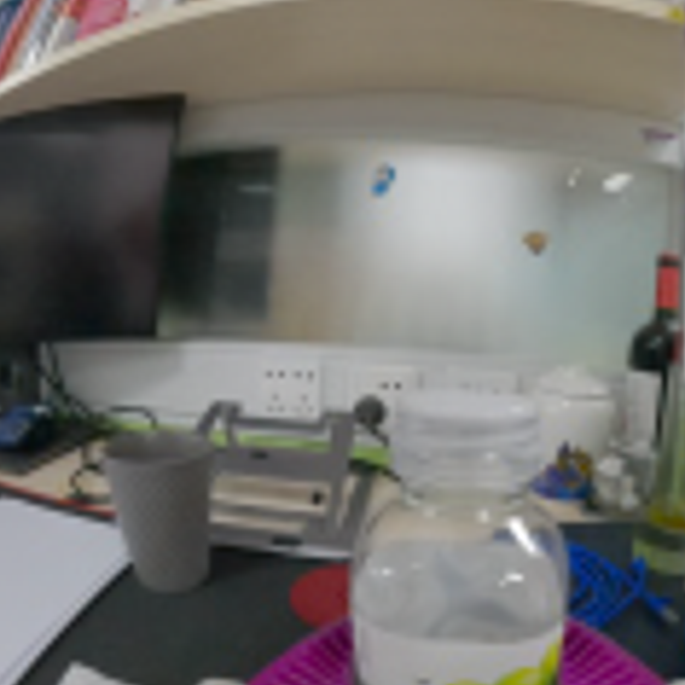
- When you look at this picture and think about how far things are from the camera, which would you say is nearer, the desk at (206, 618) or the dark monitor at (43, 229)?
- The desk, it seems.
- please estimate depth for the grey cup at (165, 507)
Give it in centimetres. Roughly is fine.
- The grey cup at (165, 507) sits about 30 cm away.
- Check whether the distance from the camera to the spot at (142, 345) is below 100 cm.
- Yes.
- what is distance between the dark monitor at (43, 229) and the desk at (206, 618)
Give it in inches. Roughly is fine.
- It comes to 22 in.
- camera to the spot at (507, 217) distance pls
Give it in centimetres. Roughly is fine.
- I'd estimate 58 cm.
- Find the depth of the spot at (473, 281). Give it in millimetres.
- About 600 mm.
